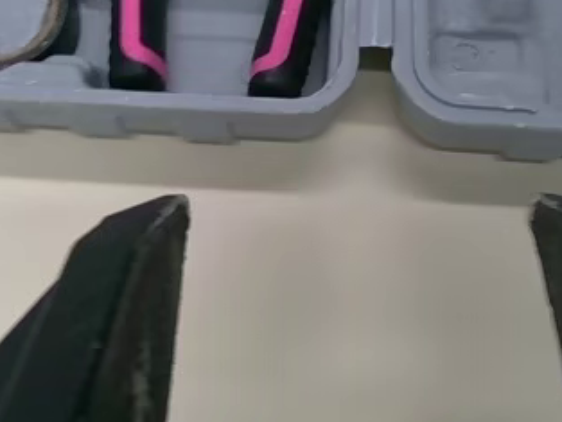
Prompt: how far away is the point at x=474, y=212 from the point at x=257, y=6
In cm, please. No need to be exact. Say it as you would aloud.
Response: Eight centimetres.

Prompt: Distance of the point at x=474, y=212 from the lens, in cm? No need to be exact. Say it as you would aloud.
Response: Seventeen centimetres.

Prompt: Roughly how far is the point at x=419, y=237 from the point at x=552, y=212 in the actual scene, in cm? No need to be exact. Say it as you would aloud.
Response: Seven centimetres.

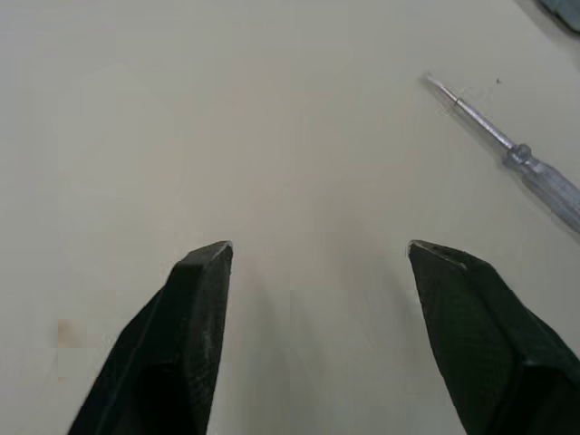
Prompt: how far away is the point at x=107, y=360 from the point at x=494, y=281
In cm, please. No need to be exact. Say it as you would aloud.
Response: Seven centimetres.

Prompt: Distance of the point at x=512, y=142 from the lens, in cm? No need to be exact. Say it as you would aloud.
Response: Nineteen centimetres.

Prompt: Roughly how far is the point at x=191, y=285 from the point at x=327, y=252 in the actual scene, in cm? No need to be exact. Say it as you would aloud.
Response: Nine centimetres.

